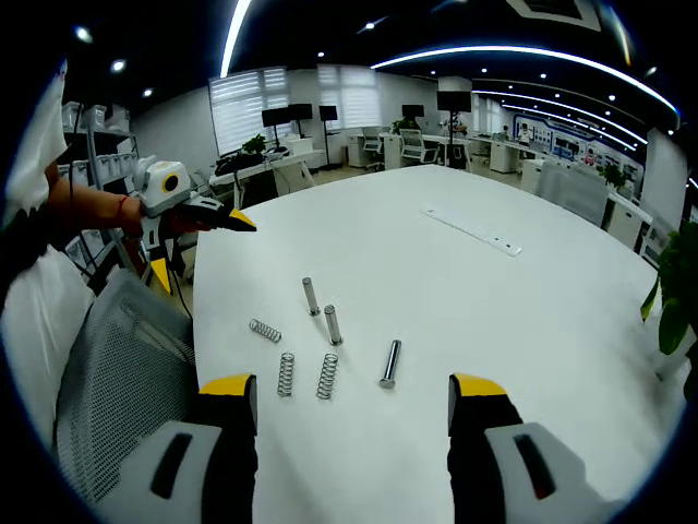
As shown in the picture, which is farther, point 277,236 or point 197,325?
point 277,236

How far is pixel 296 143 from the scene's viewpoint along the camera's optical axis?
2115 millimetres

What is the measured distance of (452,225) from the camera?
51.0 cm

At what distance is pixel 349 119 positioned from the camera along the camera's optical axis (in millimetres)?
4379

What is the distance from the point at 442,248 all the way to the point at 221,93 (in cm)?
493.2

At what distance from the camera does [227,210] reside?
0.30m

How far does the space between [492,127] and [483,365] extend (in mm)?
8249

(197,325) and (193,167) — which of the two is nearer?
(197,325)

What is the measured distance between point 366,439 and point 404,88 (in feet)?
21.63

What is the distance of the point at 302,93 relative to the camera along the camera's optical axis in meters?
3.63

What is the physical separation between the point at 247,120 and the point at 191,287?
11.776 ft

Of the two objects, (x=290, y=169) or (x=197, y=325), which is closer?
(x=197, y=325)

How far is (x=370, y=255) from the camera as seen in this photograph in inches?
16.98

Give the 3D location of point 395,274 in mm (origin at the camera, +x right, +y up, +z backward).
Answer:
(69, -6, -377)

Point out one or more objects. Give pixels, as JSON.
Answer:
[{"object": "grey mesh chair", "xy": [120, 371]}]

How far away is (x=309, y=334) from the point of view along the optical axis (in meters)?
0.29

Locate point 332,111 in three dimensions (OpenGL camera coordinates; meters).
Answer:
(-0.453, 3.355, -4.014)

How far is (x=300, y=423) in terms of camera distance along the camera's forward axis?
7.59 inches
